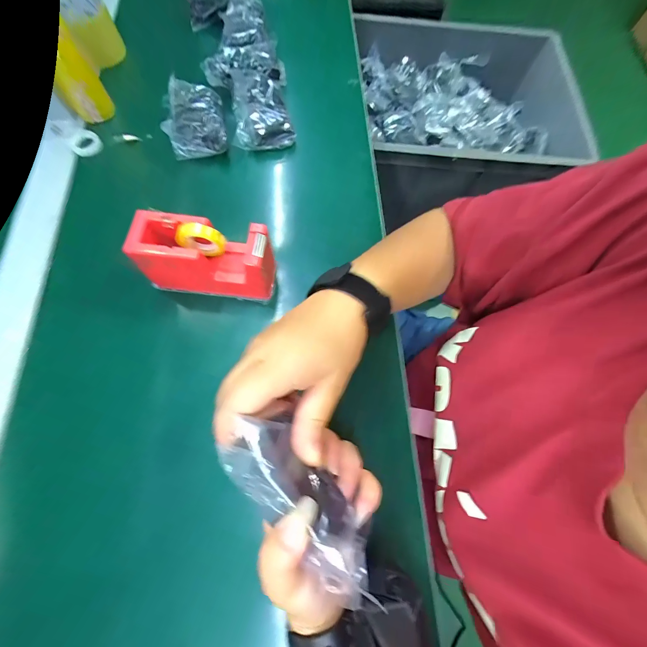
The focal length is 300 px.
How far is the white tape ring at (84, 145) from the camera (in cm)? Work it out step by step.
Edges: (69, 142), (103, 142)
True span ≈ 4.5 cm
Apparent span = 103 - 69 = 34 px
Distance from the camera = focal length * true span / apparent span = 300 * 4.5 / 34 = 39.7 cm
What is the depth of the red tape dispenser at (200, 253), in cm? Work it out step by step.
Edges: (122, 246), (275, 265)
True span ≈ 16.4 cm
Apparent span = sqrt((275 - 122)^2 + (265 - 246)^2) = 154 px
Distance from the camera = focal length * true span / apparent span = 300 * 16.4 / 154 = 31.9 cm
